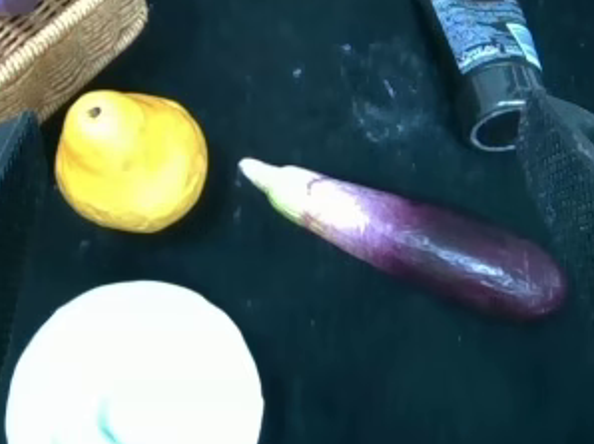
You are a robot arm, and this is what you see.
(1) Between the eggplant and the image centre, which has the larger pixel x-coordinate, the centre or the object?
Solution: the object
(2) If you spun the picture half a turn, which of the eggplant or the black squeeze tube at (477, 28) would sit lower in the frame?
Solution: the black squeeze tube
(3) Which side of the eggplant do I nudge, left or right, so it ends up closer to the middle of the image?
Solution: right
